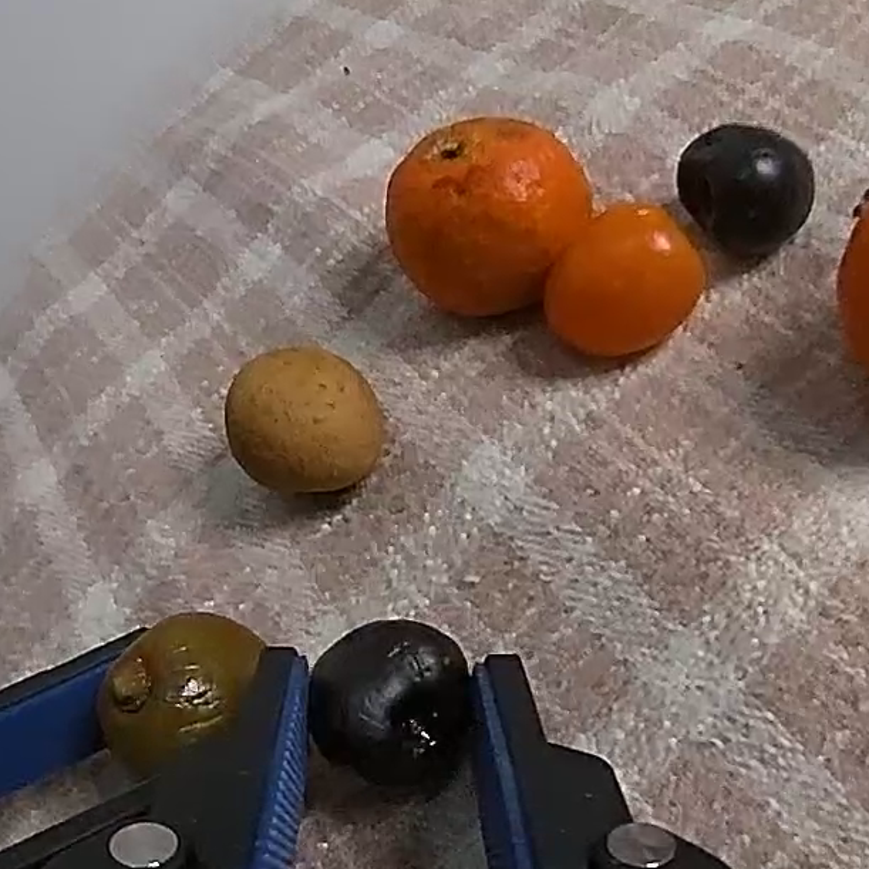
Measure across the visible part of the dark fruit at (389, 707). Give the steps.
Real size ≈ 2.4 cm
Edge pixels: (389, 620), (389, 784)
Size in pixels = 784 - 620 = 164 px
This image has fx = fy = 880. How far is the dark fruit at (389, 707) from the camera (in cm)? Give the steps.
Distance from the camera = focal length × real size / size in pixels = 880 × 2.4 / 164 = 12.9 cm
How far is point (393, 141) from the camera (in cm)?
21.2
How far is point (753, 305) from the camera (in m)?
0.143
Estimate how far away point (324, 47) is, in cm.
25.4
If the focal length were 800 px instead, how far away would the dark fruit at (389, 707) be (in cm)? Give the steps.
Distance from the camera = focal length × real size / size in pixels = 800 × 2.4 / 164 = 11.7 cm
